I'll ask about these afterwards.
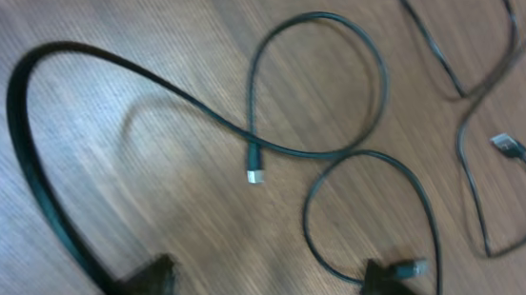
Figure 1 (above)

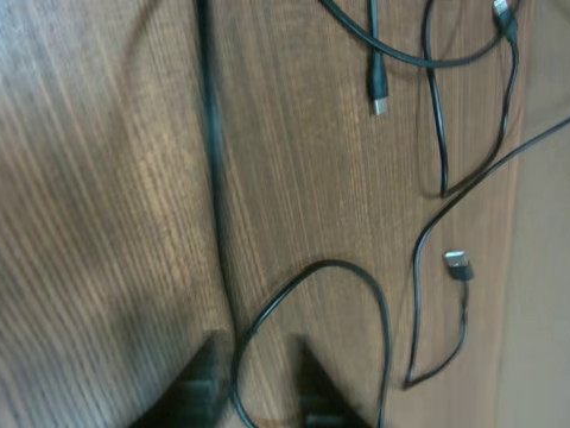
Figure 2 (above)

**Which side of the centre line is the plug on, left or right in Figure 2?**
right

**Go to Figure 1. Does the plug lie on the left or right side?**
right

